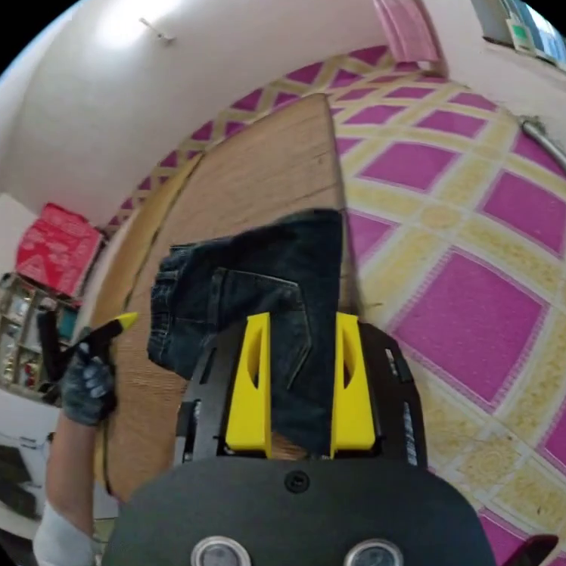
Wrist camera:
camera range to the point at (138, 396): 54.0 cm
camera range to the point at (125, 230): 200.9 cm
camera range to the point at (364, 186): 47.9 cm
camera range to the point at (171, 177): 184.6 cm
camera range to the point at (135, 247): 128.8 cm
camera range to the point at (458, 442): 16.2 cm
